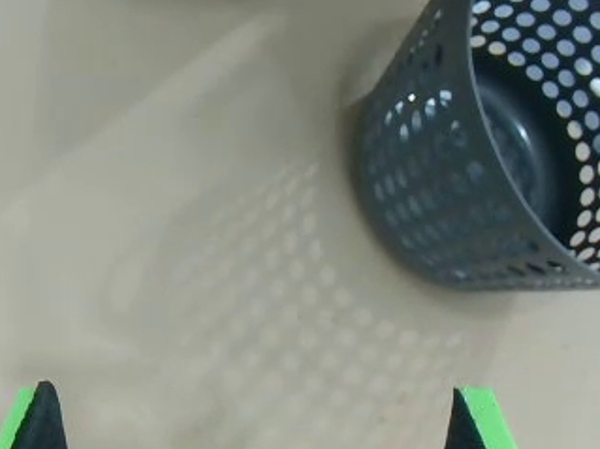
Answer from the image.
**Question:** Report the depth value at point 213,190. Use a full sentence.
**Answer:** Measured from the camera, point 213,190 is 0.480 m away.

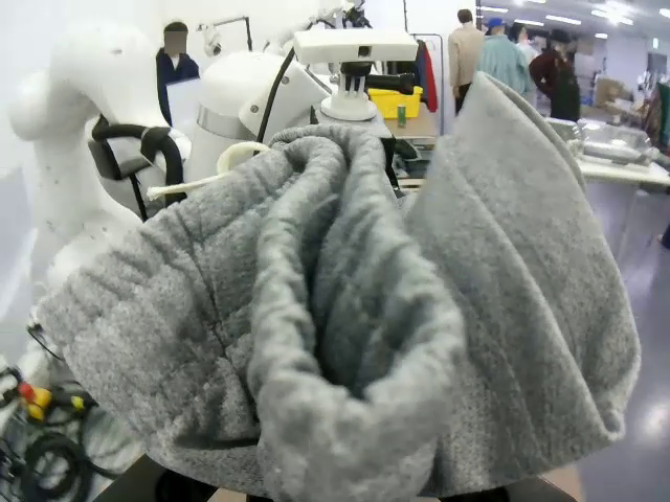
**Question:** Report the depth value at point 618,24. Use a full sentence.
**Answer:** Measured from the camera, point 618,24 is 3.413 m away.

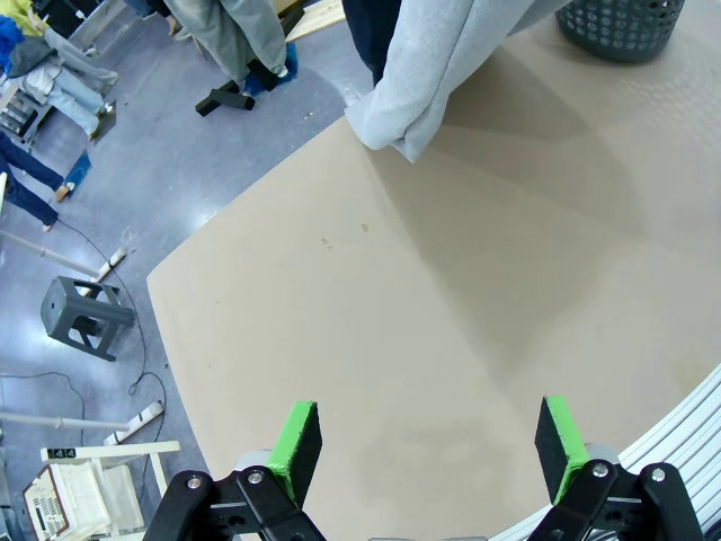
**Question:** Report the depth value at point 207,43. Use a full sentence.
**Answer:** Measured from the camera, point 207,43 is 1.755 m away.

